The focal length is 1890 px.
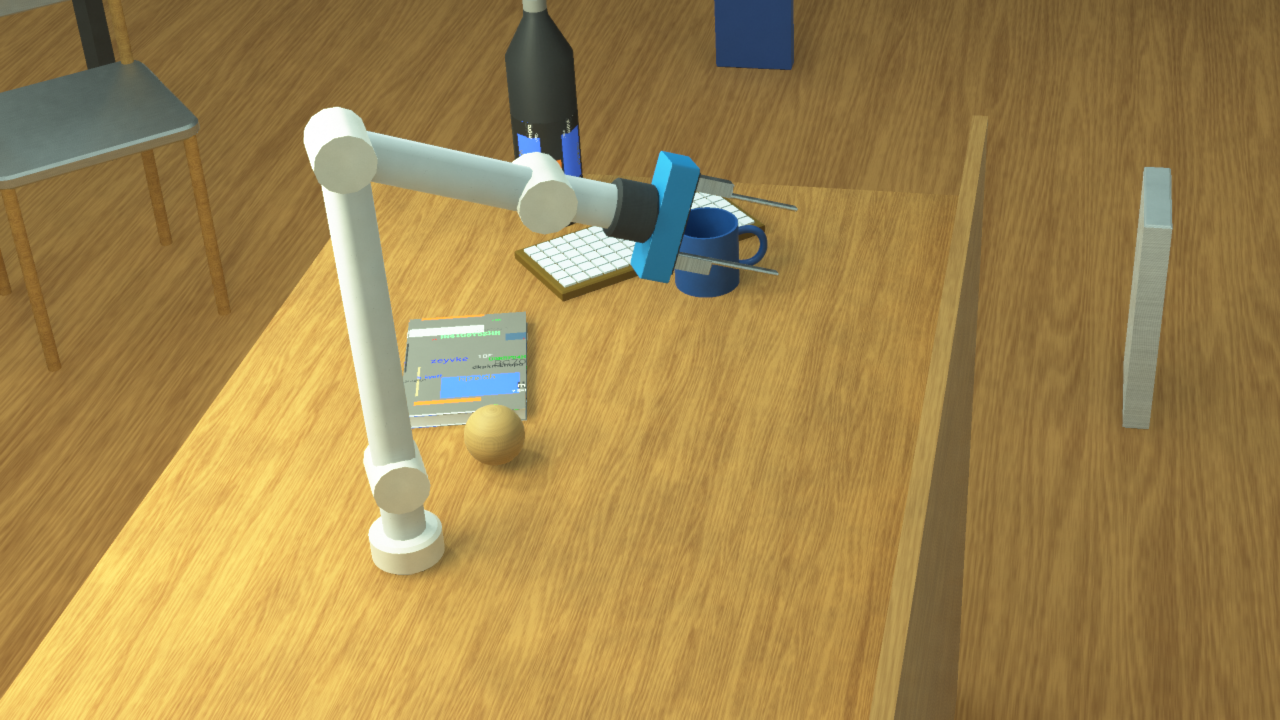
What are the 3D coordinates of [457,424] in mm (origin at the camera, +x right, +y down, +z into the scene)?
(-207, 73, 2145)

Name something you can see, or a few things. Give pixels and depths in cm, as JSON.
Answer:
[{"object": "ball", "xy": [494, 434], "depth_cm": 203.4}, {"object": "mug", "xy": [717, 243], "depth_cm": 231.0}]

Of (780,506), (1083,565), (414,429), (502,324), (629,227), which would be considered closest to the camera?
(629,227)

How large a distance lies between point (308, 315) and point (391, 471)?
0.558 meters

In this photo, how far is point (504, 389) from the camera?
7.124 ft

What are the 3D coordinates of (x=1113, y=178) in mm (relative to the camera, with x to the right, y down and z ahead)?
(1115, -427, 4460)

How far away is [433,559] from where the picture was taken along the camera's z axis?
1.928m

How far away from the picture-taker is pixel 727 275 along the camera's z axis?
234.2cm

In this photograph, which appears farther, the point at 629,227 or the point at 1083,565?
the point at 1083,565

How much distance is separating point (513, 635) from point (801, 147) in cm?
299.0

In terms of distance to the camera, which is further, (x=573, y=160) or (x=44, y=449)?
(x=44, y=449)

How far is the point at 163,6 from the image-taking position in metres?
5.662

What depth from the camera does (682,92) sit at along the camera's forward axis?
497.6 cm

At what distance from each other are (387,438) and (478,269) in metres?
0.621

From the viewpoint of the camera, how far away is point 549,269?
2.394m

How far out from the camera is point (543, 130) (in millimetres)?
2437

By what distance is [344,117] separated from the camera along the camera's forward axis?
1.693 m

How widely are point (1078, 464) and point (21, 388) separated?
7.046ft
